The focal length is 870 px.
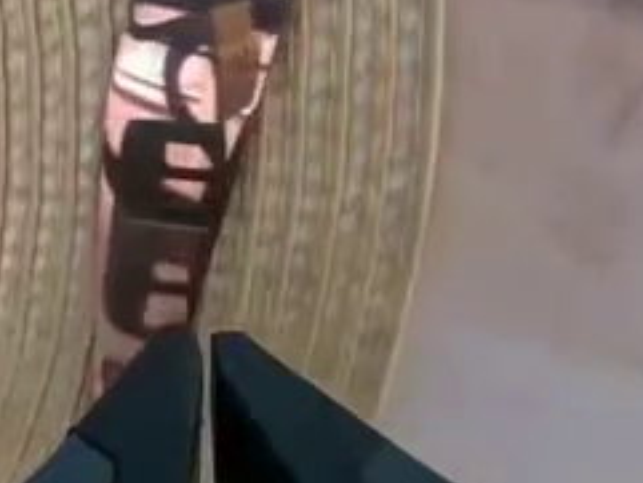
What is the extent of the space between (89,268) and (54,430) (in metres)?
0.027

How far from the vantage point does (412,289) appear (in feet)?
0.390

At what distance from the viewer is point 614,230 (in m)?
0.115

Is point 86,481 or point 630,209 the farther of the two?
point 630,209

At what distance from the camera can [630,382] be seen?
11.9 centimetres

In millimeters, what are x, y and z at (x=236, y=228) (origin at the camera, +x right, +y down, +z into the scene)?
(-12, -2, 117)

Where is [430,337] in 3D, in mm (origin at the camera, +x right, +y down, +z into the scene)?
(13, 13, 120)

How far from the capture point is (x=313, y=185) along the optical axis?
116 millimetres

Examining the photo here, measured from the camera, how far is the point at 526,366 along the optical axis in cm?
12.0

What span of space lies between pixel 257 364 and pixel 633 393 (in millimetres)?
52

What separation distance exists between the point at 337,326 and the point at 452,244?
0.019 metres

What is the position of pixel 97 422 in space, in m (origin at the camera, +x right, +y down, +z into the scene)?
(-0.019, 0.016, 0.074)

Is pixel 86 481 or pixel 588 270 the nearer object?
pixel 86 481

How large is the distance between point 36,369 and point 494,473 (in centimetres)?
6.6

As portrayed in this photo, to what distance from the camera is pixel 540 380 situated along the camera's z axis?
0.395 feet

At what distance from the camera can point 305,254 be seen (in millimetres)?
118

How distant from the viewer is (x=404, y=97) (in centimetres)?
11.2

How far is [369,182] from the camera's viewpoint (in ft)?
0.377

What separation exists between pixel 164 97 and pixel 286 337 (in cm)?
3.7

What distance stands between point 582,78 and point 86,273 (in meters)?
0.068

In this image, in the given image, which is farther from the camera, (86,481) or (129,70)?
(129,70)
